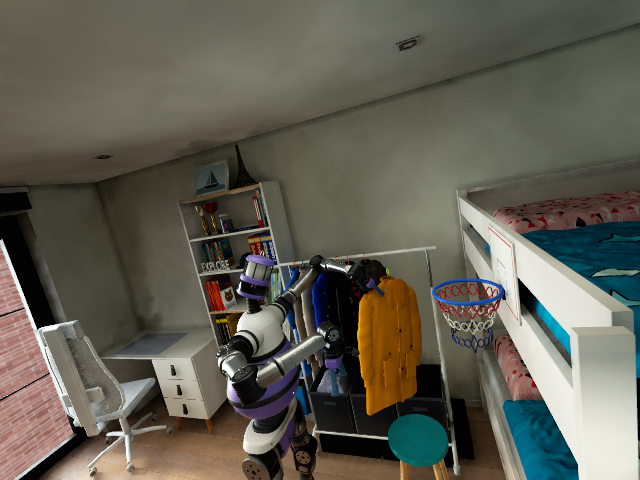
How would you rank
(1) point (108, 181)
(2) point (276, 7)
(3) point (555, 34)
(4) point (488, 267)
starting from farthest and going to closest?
1. (1) point (108, 181)
2. (3) point (555, 34)
3. (4) point (488, 267)
4. (2) point (276, 7)

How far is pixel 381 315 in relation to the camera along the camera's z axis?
5.446ft

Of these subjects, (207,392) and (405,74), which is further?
(207,392)

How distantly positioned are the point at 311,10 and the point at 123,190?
2.867 meters

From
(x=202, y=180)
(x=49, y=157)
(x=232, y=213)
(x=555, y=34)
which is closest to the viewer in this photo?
(x=555, y=34)

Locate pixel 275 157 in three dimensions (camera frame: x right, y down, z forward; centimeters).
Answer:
(-35.8, -66.5, 240.9)

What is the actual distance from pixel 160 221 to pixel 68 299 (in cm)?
105.7

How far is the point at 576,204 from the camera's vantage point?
60.12 inches

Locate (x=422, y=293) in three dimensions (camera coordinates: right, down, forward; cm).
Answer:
(78.2, 40.8, 228.1)

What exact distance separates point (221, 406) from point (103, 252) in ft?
6.492

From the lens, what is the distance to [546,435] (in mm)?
1307

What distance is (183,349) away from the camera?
8.695ft

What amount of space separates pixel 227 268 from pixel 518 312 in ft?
6.875

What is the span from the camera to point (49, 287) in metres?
2.684

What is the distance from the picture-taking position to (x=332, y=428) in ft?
7.063

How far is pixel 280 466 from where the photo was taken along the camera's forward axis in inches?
59.73

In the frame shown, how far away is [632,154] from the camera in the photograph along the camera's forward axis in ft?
5.644

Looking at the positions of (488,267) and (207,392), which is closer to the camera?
(488,267)

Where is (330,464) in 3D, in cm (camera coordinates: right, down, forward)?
(7.4, 158.0, 210.4)

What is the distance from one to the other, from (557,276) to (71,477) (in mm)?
3646

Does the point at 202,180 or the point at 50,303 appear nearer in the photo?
the point at 202,180

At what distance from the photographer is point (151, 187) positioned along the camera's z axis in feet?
9.430

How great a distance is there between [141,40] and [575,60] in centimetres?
219.3
